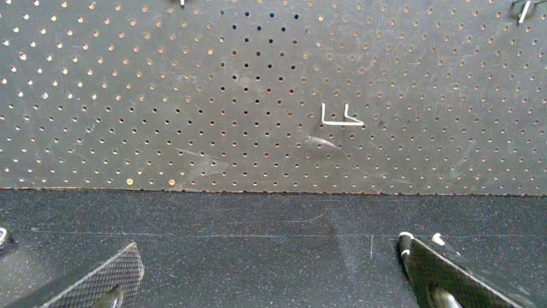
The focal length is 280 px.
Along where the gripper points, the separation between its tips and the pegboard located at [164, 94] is 227 millimeters.
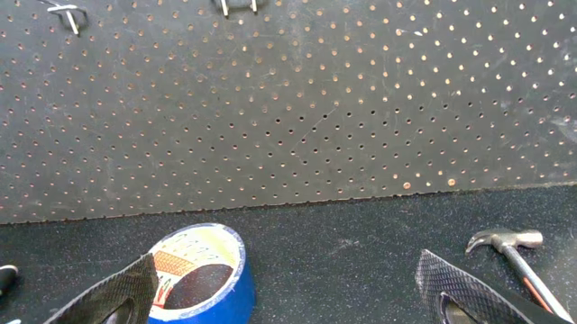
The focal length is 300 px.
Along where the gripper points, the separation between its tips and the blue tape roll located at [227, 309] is 59 millimeters.
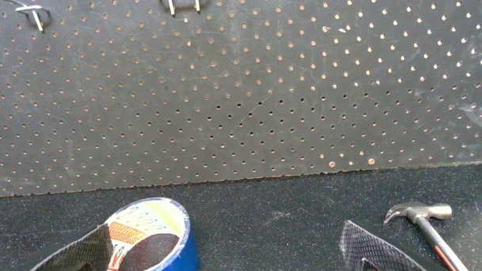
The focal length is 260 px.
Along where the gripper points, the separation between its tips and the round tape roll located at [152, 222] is 131 millimeters.
